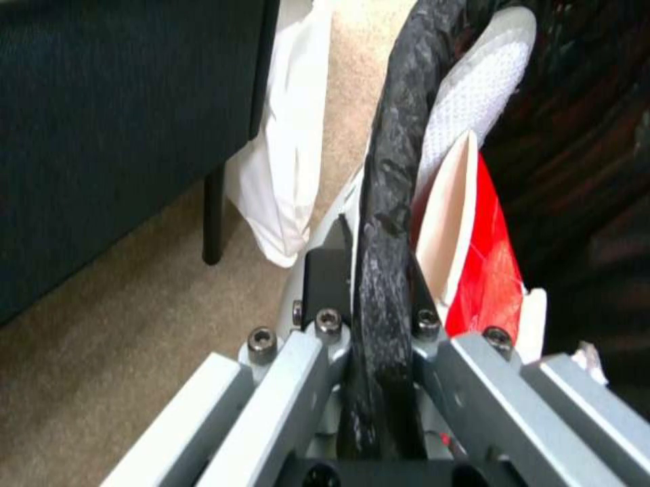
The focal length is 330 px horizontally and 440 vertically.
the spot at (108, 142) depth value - 8 in
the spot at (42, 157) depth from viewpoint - 7 in
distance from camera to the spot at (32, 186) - 7 in
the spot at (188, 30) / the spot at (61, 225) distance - 5 in
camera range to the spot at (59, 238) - 8 in
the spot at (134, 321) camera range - 16 in
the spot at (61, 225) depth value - 8 in
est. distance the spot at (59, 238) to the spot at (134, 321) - 9 in
